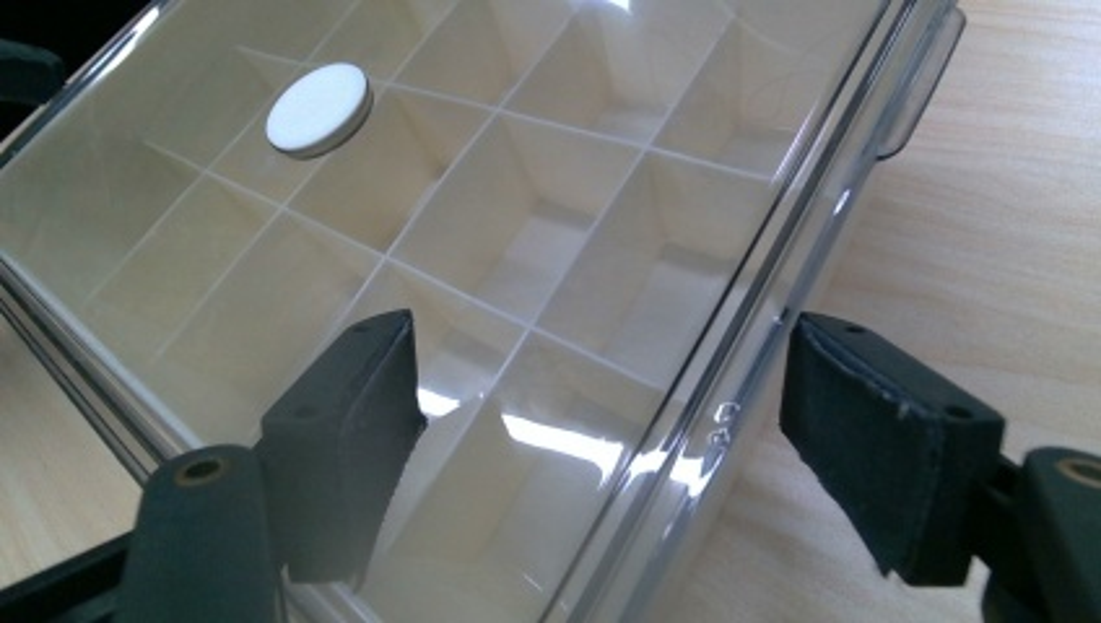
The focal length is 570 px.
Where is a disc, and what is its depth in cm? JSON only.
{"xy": [318, 110], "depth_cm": 16.6}
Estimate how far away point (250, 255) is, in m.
0.194
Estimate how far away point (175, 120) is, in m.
0.257
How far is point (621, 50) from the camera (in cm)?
21.7
